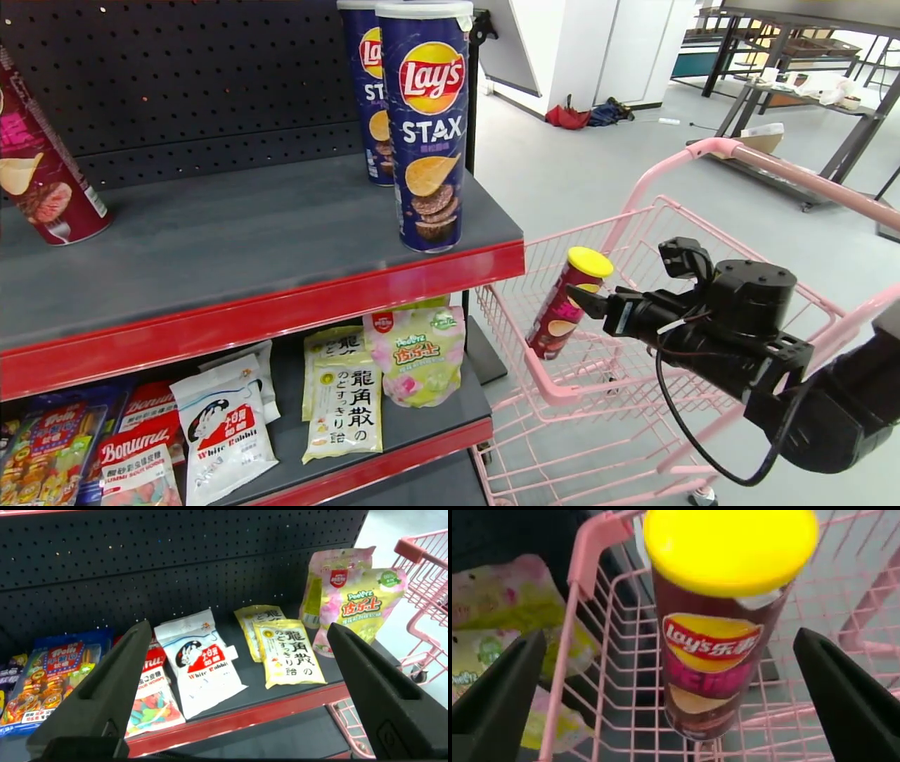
Which one is less deep in the scene, the surface at (469, 712) or the yellow lid at (732, 533)?

the surface at (469, 712)

Which one is closer to the lens, the surface at (721, 631) or the surface at (592, 529), in this image?

the surface at (721, 631)

Which is the far one, the surface at (710, 569) or the surface at (466, 639)?

the surface at (466, 639)

Determine whether the surface at (718, 607) is positioned at a distance of less than 28 cm from the camera.

yes

For the log: distance between the yellow lid at (732, 533) and the surface at (718, 607)? Roughly is fine.

approx. 3 cm

Between the surface at (592, 529) and the surface at (615, 527), how far is it? Roughly is fine.

approx. 2 cm

